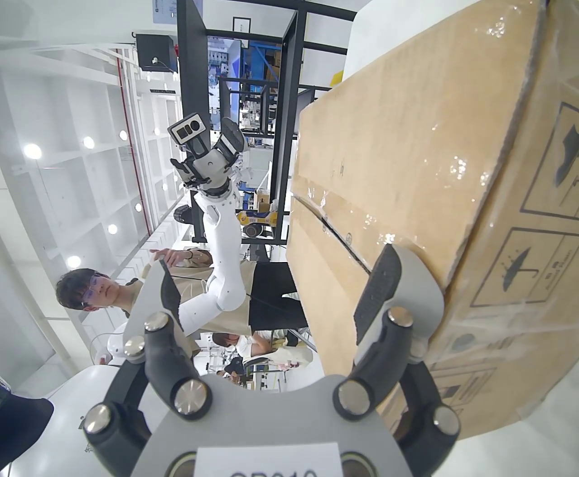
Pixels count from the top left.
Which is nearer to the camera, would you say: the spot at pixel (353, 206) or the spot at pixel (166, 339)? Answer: In the comparison between the spot at pixel (353, 206) and the spot at pixel (166, 339), the closer to the camera is the spot at pixel (166, 339).
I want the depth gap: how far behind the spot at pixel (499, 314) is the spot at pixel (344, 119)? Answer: Along the optical axis, the spot at pixel (344, 119) lies beyond the spot at pixel (499, 314) by 8.4cm.
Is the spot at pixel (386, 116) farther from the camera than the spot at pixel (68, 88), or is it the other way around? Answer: Between the spot at pixel (386, 116) and the spot at pixel (68, 88), the object deeper in the scene is the spot at pixel (68, 88).
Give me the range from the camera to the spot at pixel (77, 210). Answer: The camera sees the spot at pixel (77, 210) at a depth of 369.8cm.
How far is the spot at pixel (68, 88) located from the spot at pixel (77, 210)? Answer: Straight-line distance, the spot at pixel (68, 88) to the spot at pixel (77, 210): 206.6cm.
